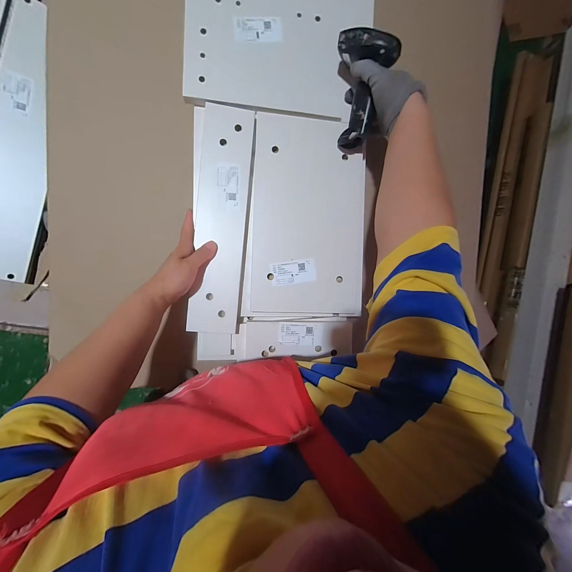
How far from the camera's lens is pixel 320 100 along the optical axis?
42.0 cm

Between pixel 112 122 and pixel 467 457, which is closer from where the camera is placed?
pixel 467 457

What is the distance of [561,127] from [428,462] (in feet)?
6.101

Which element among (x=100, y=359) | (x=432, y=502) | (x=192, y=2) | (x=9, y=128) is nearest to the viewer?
(x=432, y=502)

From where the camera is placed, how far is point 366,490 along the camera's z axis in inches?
6.33

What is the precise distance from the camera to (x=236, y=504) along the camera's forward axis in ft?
0.497

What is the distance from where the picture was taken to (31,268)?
0.462 meters

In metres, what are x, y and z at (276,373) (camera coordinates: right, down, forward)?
(-0.011, 0.105, 0.289)

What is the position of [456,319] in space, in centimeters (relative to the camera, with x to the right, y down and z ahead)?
(16.9, 3.3, 23.8)

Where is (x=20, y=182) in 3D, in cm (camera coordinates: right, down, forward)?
(-48.1, -18.7, 43.6)

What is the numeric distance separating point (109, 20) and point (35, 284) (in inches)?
20.48

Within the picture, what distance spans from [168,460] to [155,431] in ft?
0.123

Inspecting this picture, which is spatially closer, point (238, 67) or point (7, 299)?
point (238, 67)

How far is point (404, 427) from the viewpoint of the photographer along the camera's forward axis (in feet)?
0.586

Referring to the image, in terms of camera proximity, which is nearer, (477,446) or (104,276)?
(477,446)

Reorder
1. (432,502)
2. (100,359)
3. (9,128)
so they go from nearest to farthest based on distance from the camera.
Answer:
(432,502) → (100,359) → (9,128)

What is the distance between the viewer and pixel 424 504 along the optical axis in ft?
0.481

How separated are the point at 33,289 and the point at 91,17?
515mm

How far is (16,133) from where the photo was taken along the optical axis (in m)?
0.429

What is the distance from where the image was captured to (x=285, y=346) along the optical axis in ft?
1.375

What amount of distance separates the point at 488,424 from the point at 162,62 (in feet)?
2.565

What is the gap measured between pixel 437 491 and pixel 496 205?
1745mm

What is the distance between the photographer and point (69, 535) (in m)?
0.153
